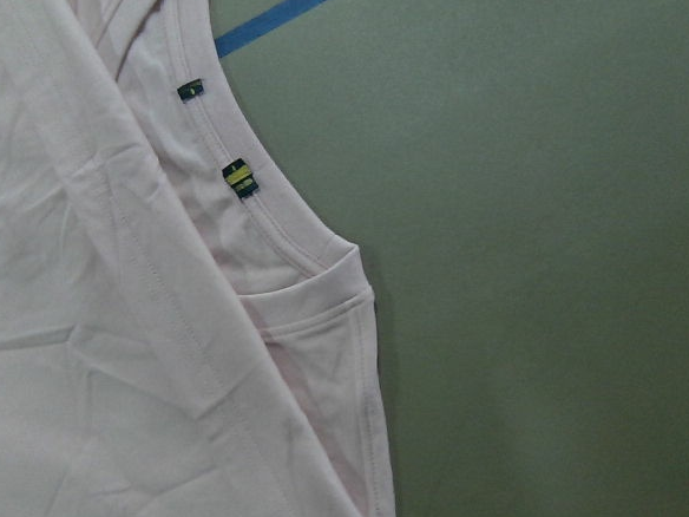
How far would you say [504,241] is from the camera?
0.236 metres

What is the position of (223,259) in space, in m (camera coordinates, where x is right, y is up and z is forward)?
(-0.057, 0.000, 0.256)

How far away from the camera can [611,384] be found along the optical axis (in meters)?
0.226

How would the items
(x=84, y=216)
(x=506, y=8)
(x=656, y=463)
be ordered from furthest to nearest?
1. (x=84, y=216)
2. (x=506, y=8)
3. (x=656, y=463)

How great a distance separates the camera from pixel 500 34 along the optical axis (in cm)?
24.1

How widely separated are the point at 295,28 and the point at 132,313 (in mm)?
155

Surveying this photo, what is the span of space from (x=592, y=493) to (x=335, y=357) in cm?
12.1

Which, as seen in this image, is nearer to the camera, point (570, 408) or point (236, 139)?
point (570, 408)

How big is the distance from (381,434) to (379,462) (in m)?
0.012

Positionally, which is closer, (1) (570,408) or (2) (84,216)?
(1) (570,408)

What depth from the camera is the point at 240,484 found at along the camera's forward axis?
24.6 centimetres

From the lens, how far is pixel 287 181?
25.3 cm

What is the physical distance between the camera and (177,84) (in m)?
0.263

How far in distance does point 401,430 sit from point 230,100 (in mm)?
171

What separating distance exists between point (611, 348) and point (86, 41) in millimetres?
284

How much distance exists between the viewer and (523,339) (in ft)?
0.763

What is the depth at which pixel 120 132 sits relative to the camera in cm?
26.5

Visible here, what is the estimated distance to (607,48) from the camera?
9.19 inches

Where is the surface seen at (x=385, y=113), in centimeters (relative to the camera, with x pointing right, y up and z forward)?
(1.8, 6.5, 24.8)

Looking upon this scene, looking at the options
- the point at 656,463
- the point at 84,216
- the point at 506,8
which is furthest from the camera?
the point at 84,216

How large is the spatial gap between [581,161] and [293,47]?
139mm

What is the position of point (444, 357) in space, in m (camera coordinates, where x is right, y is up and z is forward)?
(0.043, -0.043, 0.238)

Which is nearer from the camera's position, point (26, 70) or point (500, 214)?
point (500, 214)
